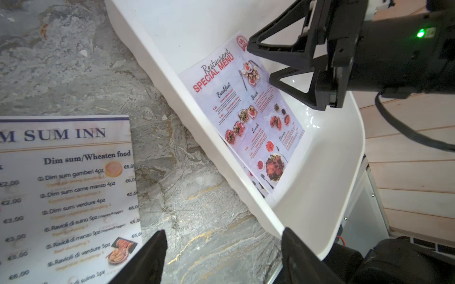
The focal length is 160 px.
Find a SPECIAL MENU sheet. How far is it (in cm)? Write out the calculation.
Pixel: (245, 107)
Edge pixels: (210, 54), (287, 164)
Apparent size = sqrt((287 - 210)^2 + (164 - 54)^2) = 134 px
Real size ≈ 19.5 cm
Depth = focal length * real size / apparent size = 160 * 19.5 / 134 = 23.3 cm
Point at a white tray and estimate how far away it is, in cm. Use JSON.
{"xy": [171, 32], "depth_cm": 18.4}
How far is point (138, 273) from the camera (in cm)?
6.5
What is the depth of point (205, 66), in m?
0.202
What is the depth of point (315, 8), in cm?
13.7
